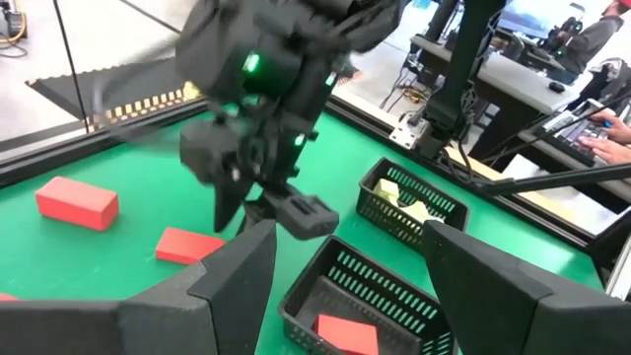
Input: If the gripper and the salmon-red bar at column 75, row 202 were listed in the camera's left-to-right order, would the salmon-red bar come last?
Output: No.
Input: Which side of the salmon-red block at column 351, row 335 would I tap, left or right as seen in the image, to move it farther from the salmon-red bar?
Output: Left.
